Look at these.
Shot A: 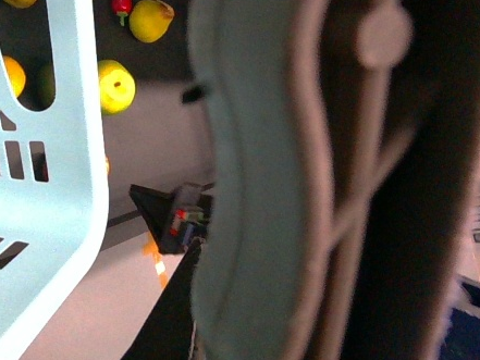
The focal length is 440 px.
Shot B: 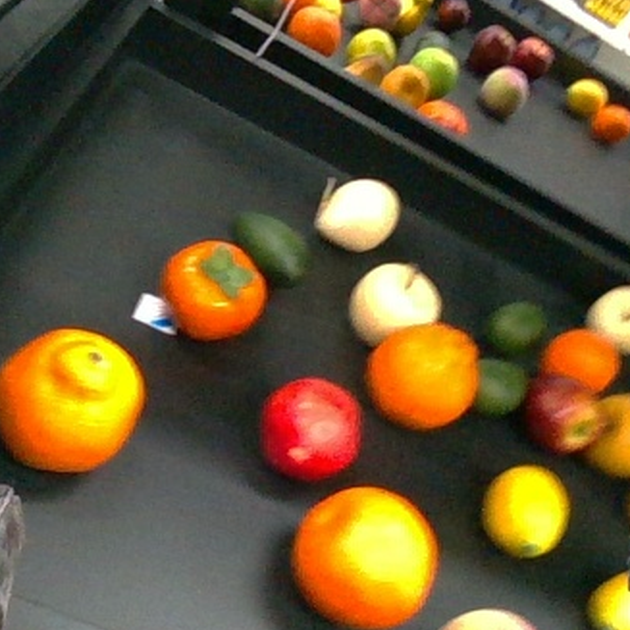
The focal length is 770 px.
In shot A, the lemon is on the left.
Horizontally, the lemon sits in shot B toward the right.
